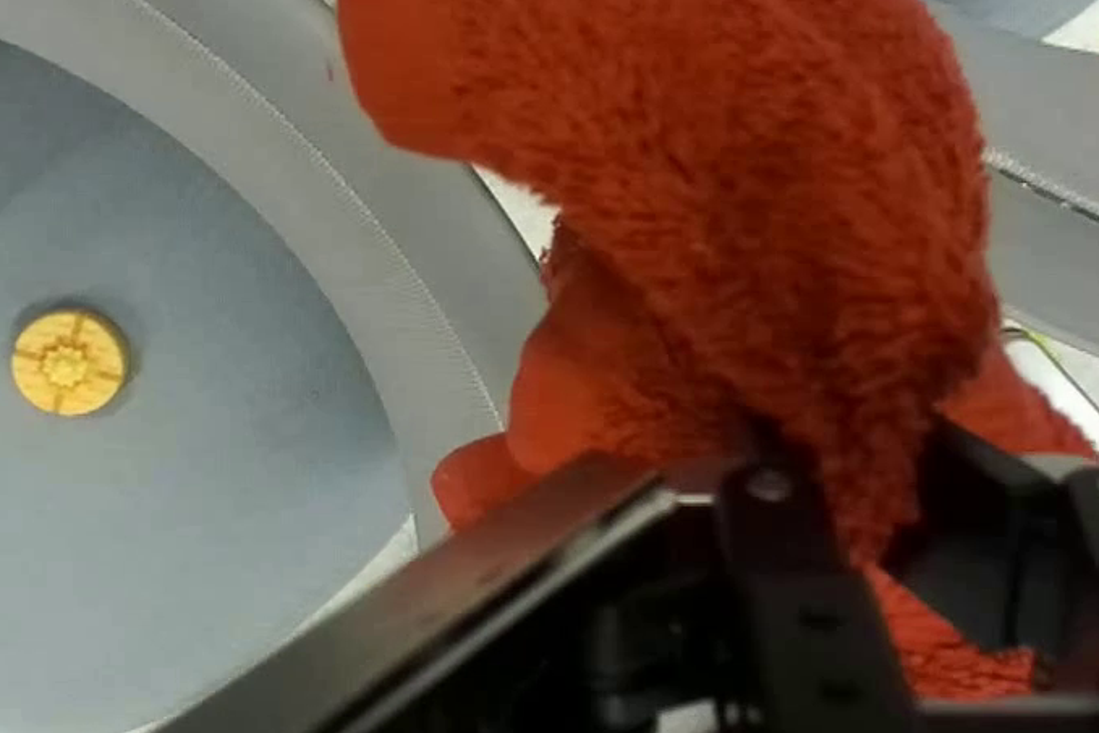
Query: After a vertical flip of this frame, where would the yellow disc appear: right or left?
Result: left
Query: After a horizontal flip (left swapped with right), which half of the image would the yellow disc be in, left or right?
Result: right
